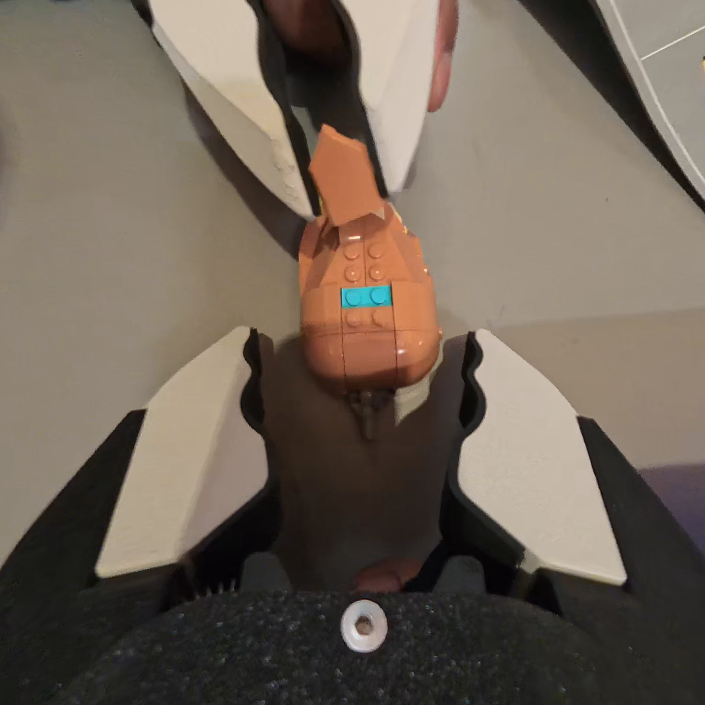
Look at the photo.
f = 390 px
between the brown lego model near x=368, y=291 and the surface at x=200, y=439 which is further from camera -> The brown lego model near x=368, y=291
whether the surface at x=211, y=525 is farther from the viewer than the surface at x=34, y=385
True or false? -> False
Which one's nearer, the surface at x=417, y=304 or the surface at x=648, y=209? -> The surface at x=417, y=304
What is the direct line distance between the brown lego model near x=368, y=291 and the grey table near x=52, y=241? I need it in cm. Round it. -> Approximately 15 cm
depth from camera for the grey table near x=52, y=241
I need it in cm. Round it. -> Approximately 17 cm
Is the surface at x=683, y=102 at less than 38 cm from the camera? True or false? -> True
